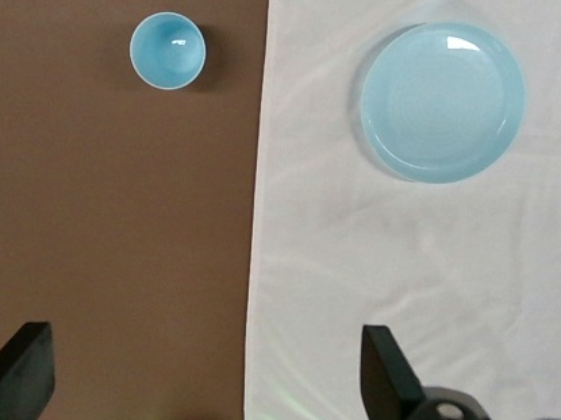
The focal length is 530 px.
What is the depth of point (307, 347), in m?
0.673
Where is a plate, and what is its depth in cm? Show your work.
Location: (444, 93)
Edges: (361, 103), (525, 103)
Size in the image = 525 - 361 = 164 px
Actual size ~ 18.6 cm
Distance = focal length * actual size / size in the image = 530 * 18.6 / 164 = 60.1 cm
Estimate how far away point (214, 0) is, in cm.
58.7
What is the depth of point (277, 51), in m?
0.595
